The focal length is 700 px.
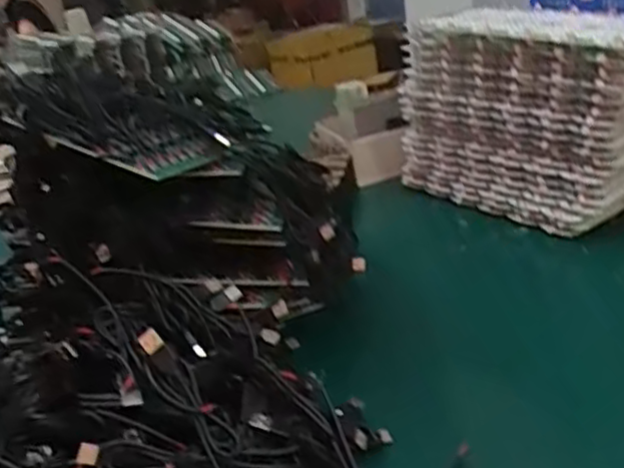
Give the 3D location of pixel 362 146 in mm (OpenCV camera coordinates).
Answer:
(73, -126, 1015)

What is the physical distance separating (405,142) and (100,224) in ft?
1.618

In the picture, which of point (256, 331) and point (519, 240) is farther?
point (519, 240)

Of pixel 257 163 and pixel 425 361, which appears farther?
pixel 425 361

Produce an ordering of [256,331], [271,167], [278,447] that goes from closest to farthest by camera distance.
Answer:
[278,447]
[256,331]
[271,167]

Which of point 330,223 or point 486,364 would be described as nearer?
point 330,223

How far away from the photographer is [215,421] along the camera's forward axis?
17.25 inches

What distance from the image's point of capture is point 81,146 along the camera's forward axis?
563 millimetres

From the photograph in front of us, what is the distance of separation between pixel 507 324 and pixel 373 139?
1.210ft

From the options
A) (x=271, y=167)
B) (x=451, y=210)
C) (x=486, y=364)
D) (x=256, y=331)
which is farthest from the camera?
(x=451, y=210)

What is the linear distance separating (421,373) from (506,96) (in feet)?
1.081

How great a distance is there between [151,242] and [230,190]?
8.1 centimetres

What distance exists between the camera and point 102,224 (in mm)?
606

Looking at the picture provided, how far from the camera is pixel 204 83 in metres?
0.710

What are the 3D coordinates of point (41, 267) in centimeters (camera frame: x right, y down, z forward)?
(-21.6, 2.6, 57.4)

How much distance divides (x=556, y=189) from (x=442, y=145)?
174 mm

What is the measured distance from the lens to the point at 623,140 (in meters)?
0.719

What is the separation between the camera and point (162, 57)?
169.4cm

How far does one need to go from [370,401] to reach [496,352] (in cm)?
15.0

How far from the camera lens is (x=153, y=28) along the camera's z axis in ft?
5.217

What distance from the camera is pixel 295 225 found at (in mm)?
647

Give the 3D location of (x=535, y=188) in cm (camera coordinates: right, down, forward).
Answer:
(25.9, -5.2, 80.5)

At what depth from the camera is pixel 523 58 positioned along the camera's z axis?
75.5 cm
